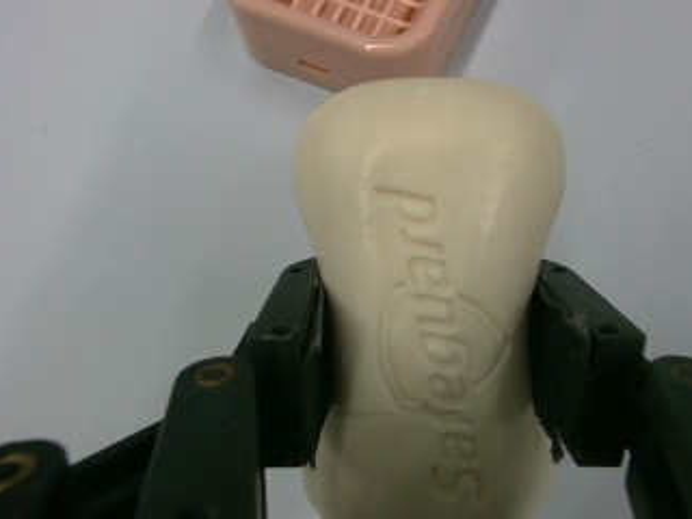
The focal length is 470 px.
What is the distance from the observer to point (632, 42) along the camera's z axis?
18.6 cm

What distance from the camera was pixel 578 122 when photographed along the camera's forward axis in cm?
18.0

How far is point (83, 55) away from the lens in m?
0.212

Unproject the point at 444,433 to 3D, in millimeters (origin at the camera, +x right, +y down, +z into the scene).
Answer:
(16, 28, 74)

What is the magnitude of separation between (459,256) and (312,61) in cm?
12.8

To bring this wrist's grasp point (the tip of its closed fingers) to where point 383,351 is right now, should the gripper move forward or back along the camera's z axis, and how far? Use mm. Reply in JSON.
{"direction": "back", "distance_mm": 37}

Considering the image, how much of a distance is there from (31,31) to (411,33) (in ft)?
0.575

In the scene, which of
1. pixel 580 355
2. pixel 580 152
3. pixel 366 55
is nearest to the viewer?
pixel 580 355

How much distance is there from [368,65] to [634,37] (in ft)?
0.391

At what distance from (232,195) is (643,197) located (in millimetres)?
158

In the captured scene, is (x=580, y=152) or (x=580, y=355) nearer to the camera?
(x=580, y=355)

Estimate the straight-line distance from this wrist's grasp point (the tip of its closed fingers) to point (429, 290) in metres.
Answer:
0.040

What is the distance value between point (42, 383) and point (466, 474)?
0.542 ft

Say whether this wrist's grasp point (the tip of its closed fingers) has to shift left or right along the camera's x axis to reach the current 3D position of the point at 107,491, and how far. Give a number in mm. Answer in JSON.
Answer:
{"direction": "left", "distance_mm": 50}

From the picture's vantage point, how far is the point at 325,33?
15.3 centimetres

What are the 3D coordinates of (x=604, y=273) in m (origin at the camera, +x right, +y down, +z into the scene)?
(0.095, 0.005, 0.165)

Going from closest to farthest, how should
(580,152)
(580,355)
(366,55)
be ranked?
(580,355) < (366,55) < (580,152)

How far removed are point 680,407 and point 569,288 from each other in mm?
28

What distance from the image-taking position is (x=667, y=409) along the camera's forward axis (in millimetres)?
57

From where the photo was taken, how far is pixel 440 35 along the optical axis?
0.522ft

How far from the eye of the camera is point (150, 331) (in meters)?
0.178

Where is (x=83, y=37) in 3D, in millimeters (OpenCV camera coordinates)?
(-114, -97, 214)

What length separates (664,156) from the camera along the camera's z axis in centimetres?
17.2

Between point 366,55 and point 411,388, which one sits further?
point 366,55

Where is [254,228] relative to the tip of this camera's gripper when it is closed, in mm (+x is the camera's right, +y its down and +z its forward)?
(-54, -20, 71)

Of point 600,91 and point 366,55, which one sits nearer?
point 366,55

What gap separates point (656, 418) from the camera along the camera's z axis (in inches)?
2.33
